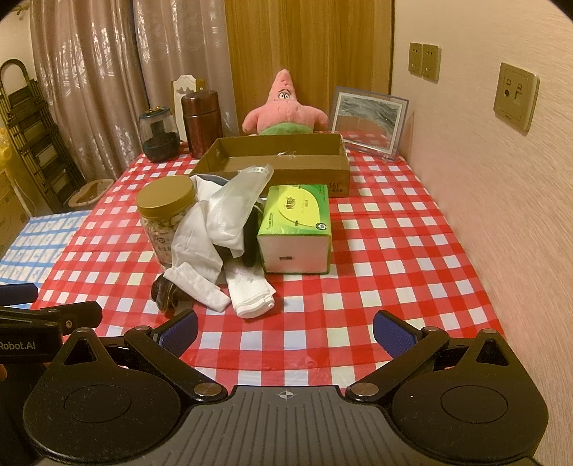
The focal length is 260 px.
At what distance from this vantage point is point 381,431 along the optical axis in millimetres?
42

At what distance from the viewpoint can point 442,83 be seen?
411 millimetres

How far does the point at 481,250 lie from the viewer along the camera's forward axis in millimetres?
364

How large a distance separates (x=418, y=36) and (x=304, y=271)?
638 mm

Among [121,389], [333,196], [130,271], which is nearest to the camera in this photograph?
[121,389]

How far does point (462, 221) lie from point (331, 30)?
2.132 feet

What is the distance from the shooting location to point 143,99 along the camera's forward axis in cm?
143.7

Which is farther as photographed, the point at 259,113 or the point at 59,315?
the point at 259,113

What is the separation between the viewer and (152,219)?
1.133 ft

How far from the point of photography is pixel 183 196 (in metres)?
0.346

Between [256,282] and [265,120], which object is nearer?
[256,282]

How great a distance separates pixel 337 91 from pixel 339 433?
797 mm

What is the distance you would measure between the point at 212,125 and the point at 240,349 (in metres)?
0.626

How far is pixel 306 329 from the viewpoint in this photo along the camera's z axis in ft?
1.091

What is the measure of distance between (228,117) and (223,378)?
1665 millimetres

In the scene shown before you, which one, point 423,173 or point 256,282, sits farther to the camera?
point 423,173

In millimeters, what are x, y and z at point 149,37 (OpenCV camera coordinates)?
(-867, -1347, 1151)

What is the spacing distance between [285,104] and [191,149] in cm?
31.3

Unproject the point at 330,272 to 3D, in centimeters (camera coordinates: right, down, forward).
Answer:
(6.8, 3.7, 39.8)

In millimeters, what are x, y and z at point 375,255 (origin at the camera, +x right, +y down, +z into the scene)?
(146, 13, 418)

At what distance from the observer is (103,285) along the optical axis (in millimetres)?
401

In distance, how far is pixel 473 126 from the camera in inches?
13.64

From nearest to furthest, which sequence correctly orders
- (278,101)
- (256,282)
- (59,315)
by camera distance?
(59,315), (256,282), (278,101)
